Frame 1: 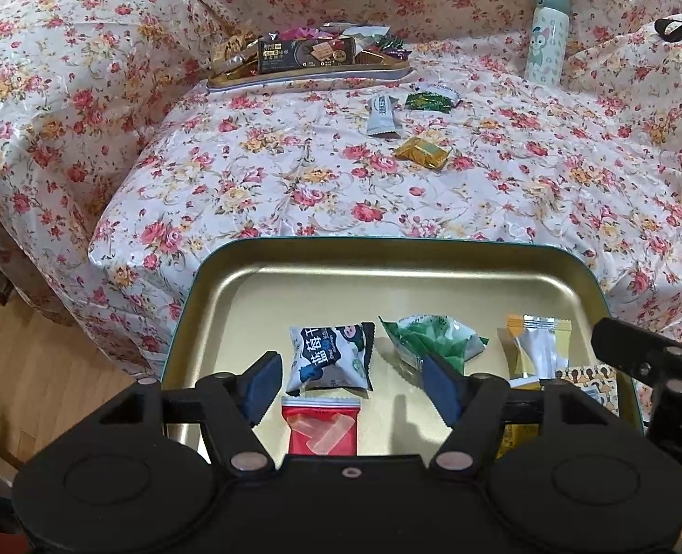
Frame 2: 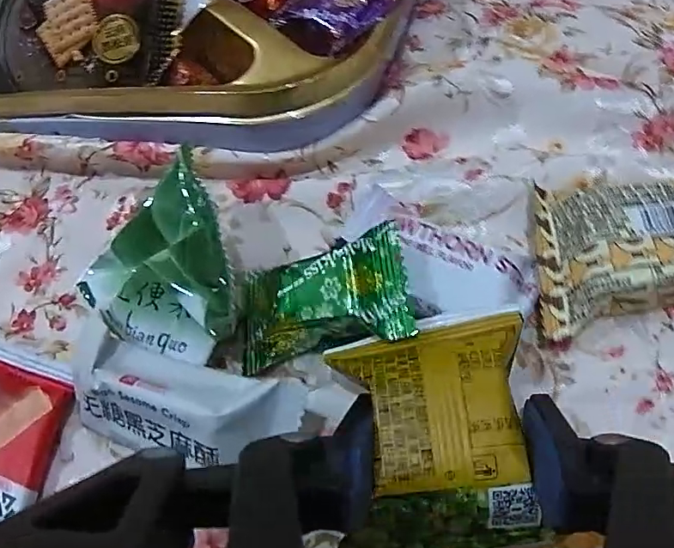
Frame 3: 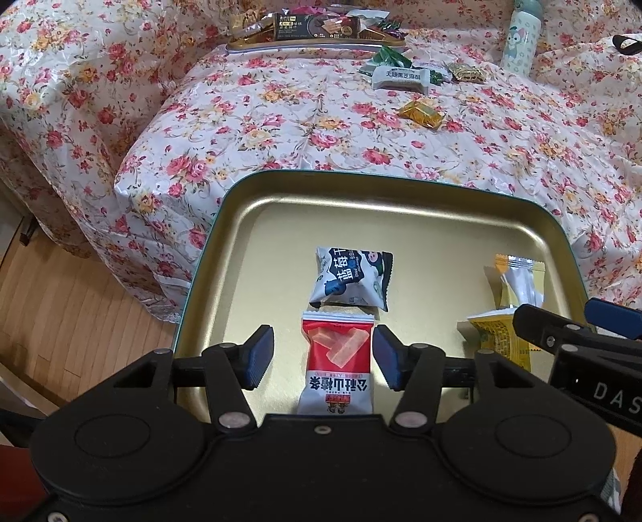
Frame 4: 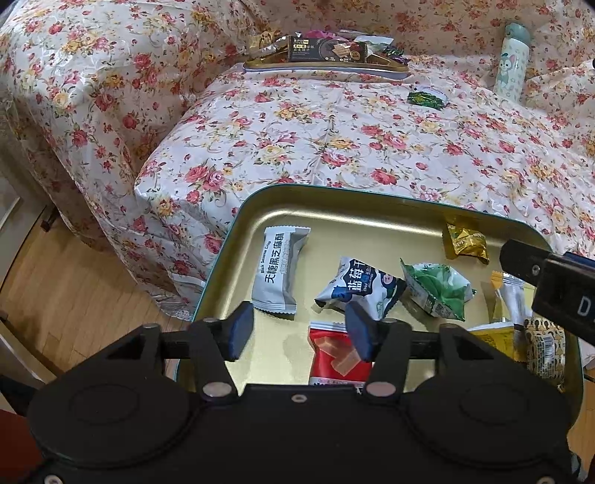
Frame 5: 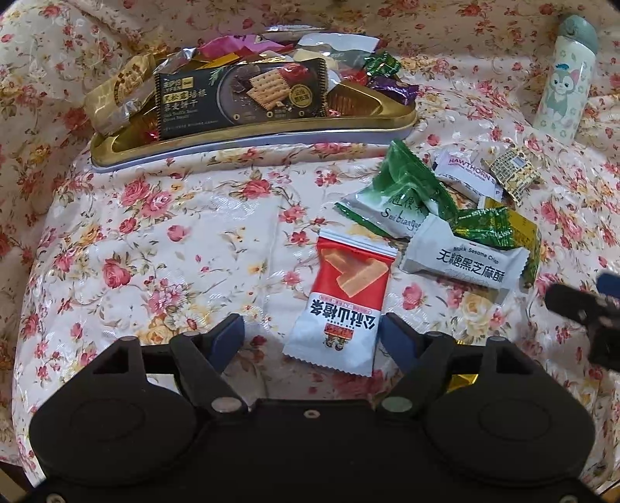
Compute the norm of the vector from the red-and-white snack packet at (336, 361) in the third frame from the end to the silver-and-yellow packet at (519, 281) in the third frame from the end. 16.0 cm
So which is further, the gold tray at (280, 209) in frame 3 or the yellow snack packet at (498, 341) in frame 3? the gold tray
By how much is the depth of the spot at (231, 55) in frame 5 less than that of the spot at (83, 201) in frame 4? 20.5 cm
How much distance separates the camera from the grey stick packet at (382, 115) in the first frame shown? 35.4 cm
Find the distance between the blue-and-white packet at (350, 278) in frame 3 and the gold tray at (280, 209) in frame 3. 10.4 cm
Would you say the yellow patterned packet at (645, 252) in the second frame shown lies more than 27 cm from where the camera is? no
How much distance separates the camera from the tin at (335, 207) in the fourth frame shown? 26.0 cm
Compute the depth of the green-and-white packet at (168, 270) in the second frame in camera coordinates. 18.1 cm
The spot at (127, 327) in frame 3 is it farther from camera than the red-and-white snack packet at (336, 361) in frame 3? yes
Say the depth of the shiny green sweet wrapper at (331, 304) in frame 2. 17.7 cm
